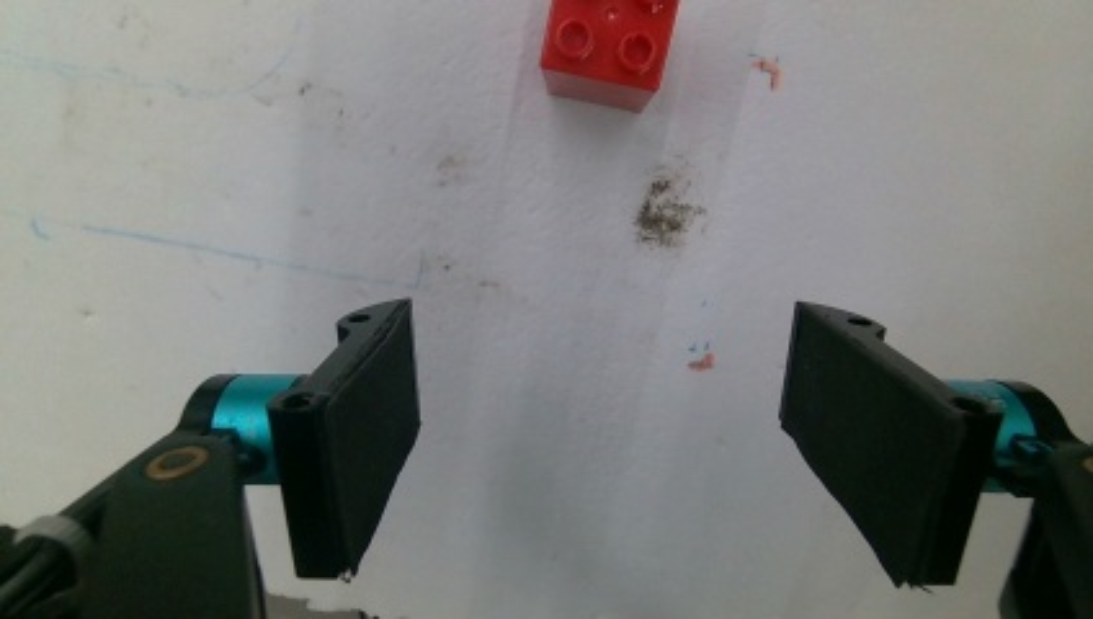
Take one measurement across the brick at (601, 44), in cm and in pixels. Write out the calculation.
Real size ≈ 3.1 cm
Edges: (544, 32), (665, 58)
Size in pixels = √((665 - 544)² + (58 - 32)²) = 124 px
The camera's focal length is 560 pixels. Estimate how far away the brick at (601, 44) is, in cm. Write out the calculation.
Distance = focal length · real size / size in pixels = 560 · 3.1 / 124 = 14.0 cm
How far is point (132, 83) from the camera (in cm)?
18.8
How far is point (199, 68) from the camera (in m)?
0.186
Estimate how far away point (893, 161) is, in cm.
18.0
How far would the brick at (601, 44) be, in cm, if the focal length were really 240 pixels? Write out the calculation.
Distance = focal length · real size / size in pixels = 240 · 3.1 / 124 = 6.0 cm
